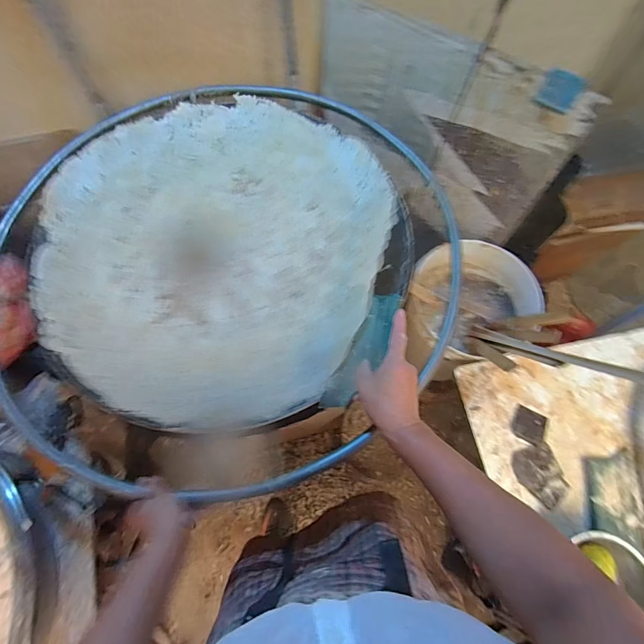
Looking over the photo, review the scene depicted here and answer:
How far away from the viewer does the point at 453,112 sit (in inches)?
29.88

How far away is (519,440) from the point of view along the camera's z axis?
2.242 feet

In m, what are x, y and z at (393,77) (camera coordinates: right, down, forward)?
(0.160, -0.549, 0.812)

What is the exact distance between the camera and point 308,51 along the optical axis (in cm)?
88.7

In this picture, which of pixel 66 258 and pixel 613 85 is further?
pixel 613 85

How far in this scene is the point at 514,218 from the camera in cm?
87.4

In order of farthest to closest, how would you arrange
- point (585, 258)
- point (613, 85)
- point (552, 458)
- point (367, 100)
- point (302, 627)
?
point (585, 258), point (613, 85), point (367, 100), point (552, 458), point (302, 627)

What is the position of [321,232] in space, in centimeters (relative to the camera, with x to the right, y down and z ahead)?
(0.0, -15.8, 64.3)

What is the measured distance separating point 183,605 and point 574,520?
1154mm

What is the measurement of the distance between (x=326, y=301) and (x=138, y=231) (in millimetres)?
355

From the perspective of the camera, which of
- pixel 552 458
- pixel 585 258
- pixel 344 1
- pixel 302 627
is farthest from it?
pixel 585 258

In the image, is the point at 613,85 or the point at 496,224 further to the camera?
the point at 613,85

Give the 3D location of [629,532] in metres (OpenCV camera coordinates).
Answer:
(0.535, 0.365, 0.619)

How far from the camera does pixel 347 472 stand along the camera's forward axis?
127.3 centimetres

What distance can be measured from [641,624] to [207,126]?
0.885 m

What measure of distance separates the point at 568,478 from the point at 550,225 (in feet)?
2.551

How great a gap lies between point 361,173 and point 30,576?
79.8 cm

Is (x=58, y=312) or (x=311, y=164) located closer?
(x=58, y=312)

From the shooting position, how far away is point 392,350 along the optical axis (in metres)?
0.456

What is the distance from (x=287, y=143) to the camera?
0.713 metres

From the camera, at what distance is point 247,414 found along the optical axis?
54.6 centimetres

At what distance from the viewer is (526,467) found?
26.08 inches

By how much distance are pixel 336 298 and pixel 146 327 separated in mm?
301
